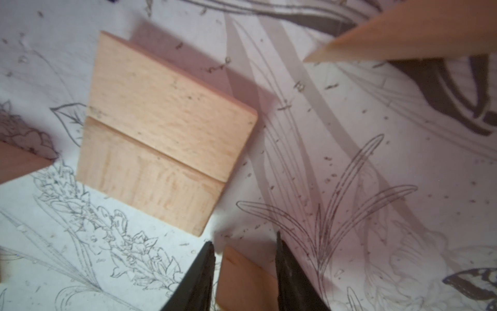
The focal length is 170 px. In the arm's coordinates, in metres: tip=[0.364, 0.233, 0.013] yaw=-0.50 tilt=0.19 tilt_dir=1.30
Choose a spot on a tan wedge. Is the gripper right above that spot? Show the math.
Tan wedge: pixel (245, 280)
Spot straight below the gripper: (246, 246)
Error right in the image ≈ 0.000 m
Error up in the image ≈ -0.008 m
Image right, in the arm's axes = (cos(yaw), sin(yaw)) = (cos(-0.50), sin(-0.50)) = (0.878, -0.479)
Image up, in the arm's axes = (-sin(yaw), cos(yaw)) = (0.479, 0.878)
Move = error right * image right + error up * image up = 0.000 * (0.878, -0.479) + (-0.008) * (0.479, 0.878) = (-0.004, -0.007) m
New position = tip + move = (0.364, 0.233) + (-0.004, -0.007) = (0.360, 0.226) m
Length of the move = sqrt((-0.004)^2 + (-0.007)^2) = 0.008 m
Lined up (within 0.02 m)? 0.008 < 0.02, so yes
